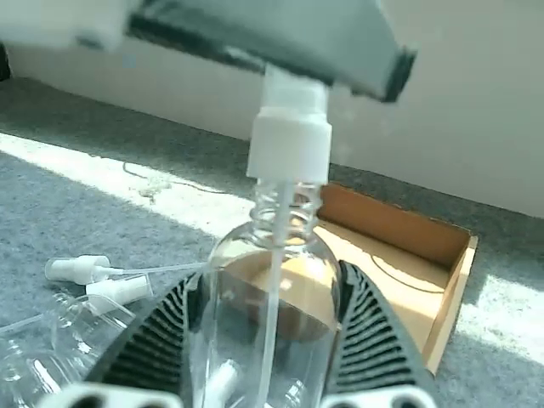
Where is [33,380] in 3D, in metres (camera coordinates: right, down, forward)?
(-0.146, 0.104, 0.225)

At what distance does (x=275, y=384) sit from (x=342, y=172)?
1.256 feet

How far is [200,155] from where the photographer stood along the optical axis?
478mm

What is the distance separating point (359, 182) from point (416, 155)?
0.236ft

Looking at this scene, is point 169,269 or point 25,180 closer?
point 169,269

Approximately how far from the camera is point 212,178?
0.435m

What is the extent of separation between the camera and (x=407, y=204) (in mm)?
424

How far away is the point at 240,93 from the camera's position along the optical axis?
0.497 metres

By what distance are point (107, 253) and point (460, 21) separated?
15.14 inches

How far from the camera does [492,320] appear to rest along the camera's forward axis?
29.4 cm

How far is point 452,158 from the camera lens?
43.1 centimetres

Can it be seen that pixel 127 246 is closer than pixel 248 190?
Yes

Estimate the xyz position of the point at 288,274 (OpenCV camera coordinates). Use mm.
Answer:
(2, 19, 106)

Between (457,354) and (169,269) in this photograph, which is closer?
(457,354)

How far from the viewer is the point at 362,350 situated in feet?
0.291

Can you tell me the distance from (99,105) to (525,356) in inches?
23.92

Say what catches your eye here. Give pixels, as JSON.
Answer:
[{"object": "clear round bottle", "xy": [246, 331]}]

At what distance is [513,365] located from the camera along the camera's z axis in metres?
0.262
